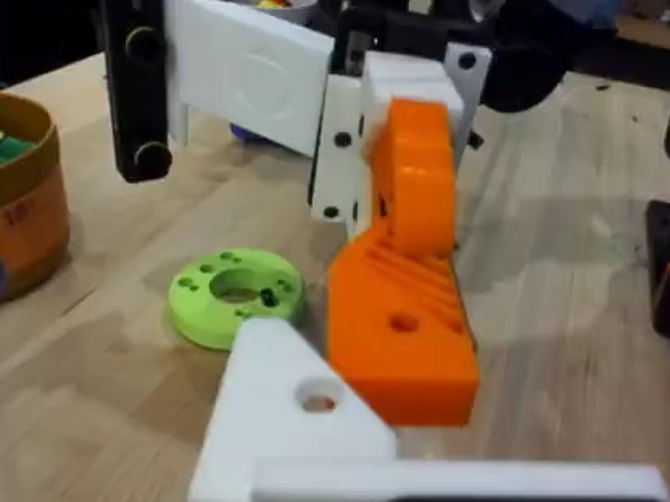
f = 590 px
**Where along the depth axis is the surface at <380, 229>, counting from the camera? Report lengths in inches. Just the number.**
7.4

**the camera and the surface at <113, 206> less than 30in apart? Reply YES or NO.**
YES.

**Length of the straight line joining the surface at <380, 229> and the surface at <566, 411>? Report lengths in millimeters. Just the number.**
232

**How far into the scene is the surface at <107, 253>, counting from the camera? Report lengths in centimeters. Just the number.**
45.8

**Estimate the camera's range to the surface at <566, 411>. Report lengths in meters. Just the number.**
0.350

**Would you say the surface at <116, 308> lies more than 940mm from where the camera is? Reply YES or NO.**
NO.

